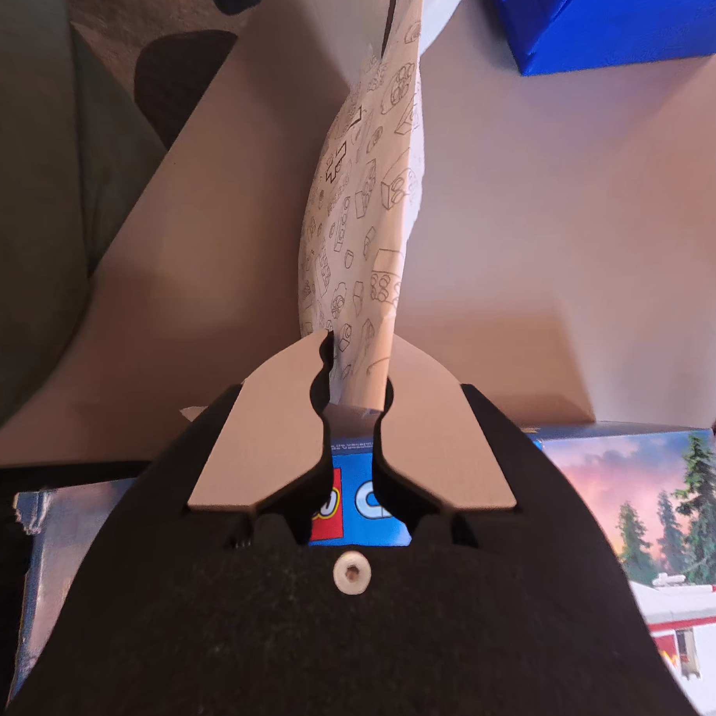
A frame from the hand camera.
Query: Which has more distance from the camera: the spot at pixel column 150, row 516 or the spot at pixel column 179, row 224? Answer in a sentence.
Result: The spot at pixel column 179, row 224 is farther.
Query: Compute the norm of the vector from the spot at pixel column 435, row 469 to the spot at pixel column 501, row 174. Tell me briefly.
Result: About 12.3in, straight-line.
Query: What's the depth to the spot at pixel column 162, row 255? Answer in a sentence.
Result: It's about 8.9in away.
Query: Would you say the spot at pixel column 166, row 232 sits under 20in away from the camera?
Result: yep
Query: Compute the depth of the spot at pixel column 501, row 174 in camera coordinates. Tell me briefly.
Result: Around 11.3in.
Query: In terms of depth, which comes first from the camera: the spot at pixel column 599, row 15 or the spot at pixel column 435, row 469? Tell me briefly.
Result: Going with the spot at pixel column 435, row 469.
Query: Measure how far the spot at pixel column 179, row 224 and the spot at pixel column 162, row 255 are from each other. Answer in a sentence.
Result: I get 1.1in.
